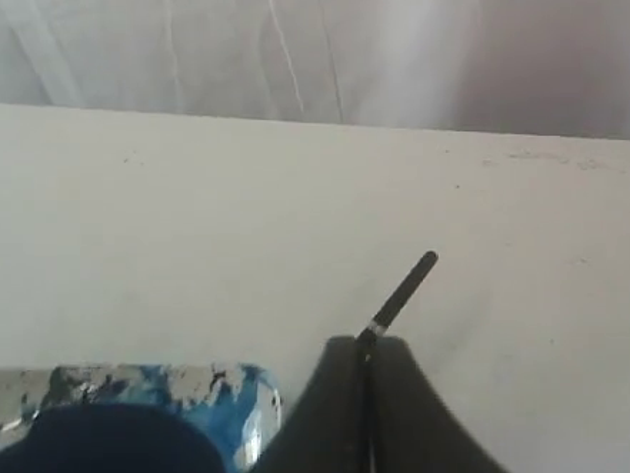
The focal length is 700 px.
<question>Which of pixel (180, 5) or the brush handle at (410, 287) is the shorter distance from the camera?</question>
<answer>The brush handle at (410, 287)</answer>
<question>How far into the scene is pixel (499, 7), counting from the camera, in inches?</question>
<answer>22.5 inches</answer>
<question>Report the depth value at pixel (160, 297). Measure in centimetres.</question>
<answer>49.3 centimetres</answer>
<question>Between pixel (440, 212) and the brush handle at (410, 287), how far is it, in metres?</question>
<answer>0.125 metres</answer>
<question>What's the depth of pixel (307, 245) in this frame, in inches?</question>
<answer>19.8 inches</answer>
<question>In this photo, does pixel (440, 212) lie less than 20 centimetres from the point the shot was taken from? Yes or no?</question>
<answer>No</answer>
